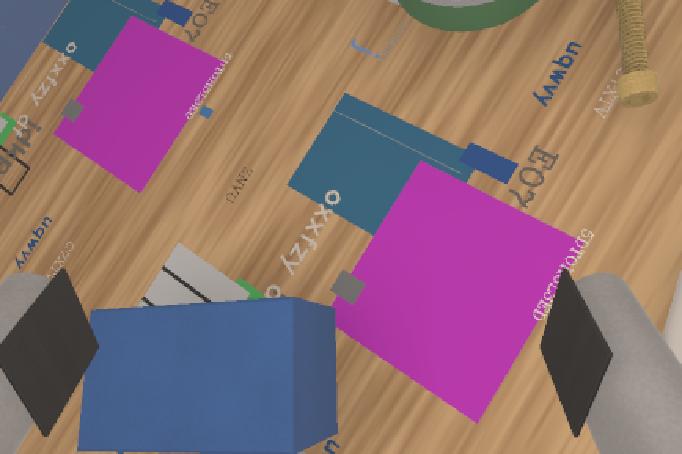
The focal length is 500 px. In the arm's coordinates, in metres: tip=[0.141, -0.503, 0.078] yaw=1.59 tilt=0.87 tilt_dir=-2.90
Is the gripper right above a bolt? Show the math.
Bolt: pixel (632, 35)
Going straight down, the gripper lands at: (389, 326)
Offset right in the image ≈ 0.087 m
Offset up in the image ≈ 0.093 m
Image right, in the arm's axes = (cos(yaw), sin(yaw)) = (cos(1.59), sin(1.59)) = (-0.019, 1.000)
Image up, in the arm's axes = (-sin(yaw), cos(yaw)) = (-1.000, -0.019)
Move = offset right · image right + offset up · image up = 0.087 · (-0.019, 1.000) + 0.093 · (-1.000, -0.019) = (-0.095, 0.085) m
New position = tip + move = (0.141, -0.503) + (-0.095, 0.085) = (0.046, -0.418) m
Length of the move = √((-0.095)² + 0.085²) = 0.127 m
Lined up (within 0.02 m)? 0.127 ≥ 0.02, so no
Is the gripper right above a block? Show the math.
Block: pixel (211, 379)
Going straight down, the gripper lands at: (389, 326)
Offset right in the image ≈ -0.044 m
Offset up in the image ≈ -0.016 m
Image right, in the arm's axes = (cos(yaw), sin(yaw)) = (cos(1.59), sin(1.59)) = (-0.019, 1.000)
Image up, in the arm's axes = (-sin(yaw), cos(yaw)) = (-1.000, -0.019)
Move = offset right · image right + offset up · image up = -0.044 · (-0.019, 1.000) + (-0.016) · (-1.000, -0.019) = (0.017, -0.044) m
New position = tip + move = (0.141, -0.503) + (0.017, -0.044) = (0.158, -0.547) m
Length of the move = √(0.017² + (-0.044)²) = 0.047 m
Lined up (within 0.02 m)? 0.047 ≥ 0.02, so no
